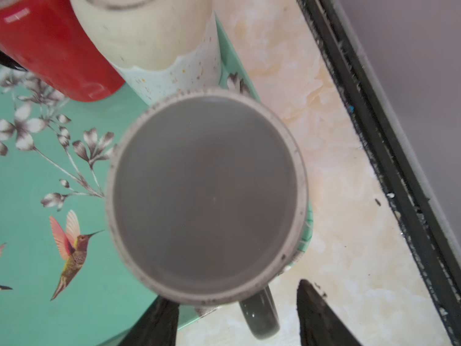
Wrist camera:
(1) how far do I still have to push forward to be even with the red mug at pixel (33,29)
Measure in inches.
Solution: 4.0 inches
(2) my fingertips and the teal flowered tray at pixel (33,143), less than 3.8 inches apart?
Solution: no
(3) Where is the red mug at pixel (33,29) left-right relative to the gripper fingers, and how far in inches?
Solution: left 5.2 inches
(4) In this wrist-cam shot, should you move up or down to point straight at the red mug at pixel (33,29)?
Solution: up
